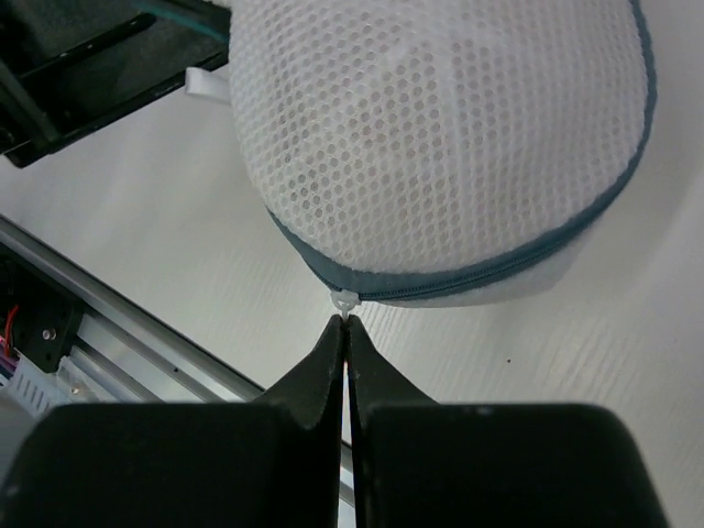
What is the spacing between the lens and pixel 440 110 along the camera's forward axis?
125 mm

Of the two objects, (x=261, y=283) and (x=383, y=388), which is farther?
(x=261, y=283)

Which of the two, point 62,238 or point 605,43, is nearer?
point 605,43

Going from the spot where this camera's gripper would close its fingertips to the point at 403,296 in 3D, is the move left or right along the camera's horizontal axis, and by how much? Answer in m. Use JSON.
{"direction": "right", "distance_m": 0.020}

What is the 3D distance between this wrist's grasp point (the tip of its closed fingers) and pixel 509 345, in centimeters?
12.8

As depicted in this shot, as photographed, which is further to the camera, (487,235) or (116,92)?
(116,92)

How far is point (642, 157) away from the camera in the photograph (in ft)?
0.712

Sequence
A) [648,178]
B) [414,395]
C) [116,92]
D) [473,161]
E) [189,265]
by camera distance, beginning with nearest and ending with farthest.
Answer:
1. [414,395]
2. [473,161]
3. [116,92]
4. [648,178]
5. [189,265]

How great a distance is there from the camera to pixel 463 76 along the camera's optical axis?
12.4 cm

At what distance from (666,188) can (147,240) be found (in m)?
0.347

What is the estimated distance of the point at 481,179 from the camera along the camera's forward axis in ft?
0.423

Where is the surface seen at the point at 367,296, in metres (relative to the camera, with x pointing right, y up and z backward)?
(0.006, -0.010, -0.145)

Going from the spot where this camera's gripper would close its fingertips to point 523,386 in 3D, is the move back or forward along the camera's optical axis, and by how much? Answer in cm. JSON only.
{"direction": "forward", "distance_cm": 8.4}

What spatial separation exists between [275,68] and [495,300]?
17.0 cm

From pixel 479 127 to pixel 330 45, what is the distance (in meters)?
0.050

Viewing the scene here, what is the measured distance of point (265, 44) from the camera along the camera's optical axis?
0.442 feet

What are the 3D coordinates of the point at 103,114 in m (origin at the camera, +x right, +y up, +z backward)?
(-0.089, 0.054, -0.154)

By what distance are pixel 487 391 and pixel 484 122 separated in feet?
0.541

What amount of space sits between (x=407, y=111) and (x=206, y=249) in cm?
23.4

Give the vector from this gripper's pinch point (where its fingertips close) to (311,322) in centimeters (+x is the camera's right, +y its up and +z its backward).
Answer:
(-2.3, -1.7, -13.5)

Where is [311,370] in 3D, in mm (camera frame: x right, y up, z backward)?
(-8, -23, -96)

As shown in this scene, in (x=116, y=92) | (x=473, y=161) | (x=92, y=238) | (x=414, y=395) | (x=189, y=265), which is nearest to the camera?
(x=414, y=395)

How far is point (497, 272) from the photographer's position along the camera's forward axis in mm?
140

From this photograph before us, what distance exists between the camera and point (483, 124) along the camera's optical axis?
0.125 m

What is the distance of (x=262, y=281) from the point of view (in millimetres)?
300

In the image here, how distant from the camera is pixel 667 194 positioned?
0.697ft

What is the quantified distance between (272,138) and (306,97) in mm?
17
